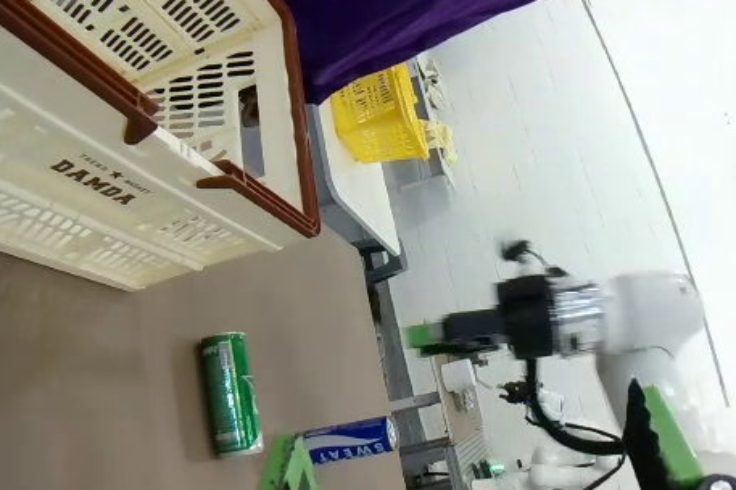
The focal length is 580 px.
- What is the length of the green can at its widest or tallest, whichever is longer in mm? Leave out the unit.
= 129
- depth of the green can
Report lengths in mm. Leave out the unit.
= 579
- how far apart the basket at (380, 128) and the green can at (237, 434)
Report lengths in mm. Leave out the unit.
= 1019
